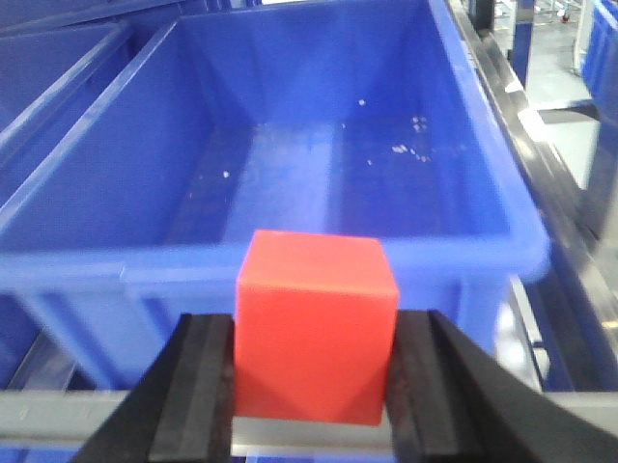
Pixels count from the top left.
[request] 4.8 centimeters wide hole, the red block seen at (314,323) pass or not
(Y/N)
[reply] Y
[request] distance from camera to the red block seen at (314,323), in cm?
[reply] 10 centimeters
